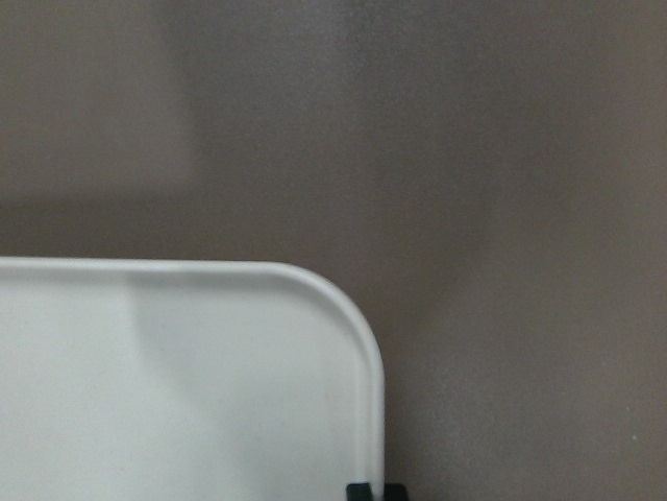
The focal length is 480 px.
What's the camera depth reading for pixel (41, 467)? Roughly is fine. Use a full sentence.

From where the picture was taken, pixel (41, 467) is about 20 cm away.

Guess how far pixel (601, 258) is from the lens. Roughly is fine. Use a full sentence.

The picture puts pixel (601, 258) at a depth of 19 cm.

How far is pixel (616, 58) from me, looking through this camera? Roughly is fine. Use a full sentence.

The picture puts pixel (616, 58) at a depth of 18 cm.

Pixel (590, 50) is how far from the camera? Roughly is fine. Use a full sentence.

The range from the camera to pixel (590, 50) is 18 cm.

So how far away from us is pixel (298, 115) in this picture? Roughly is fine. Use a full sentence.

Seen from the camera, pixel (298, 115) lies at a depth of 19 cm.

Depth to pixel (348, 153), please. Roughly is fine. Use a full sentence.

The depth of pixel (348, 153) is 19 cm.

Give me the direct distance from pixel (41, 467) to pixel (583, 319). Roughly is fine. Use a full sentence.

The estimated distance from pixel (583, 319) to pixel (41, 467) is 23 cm.

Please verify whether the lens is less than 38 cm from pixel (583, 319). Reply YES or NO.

YES

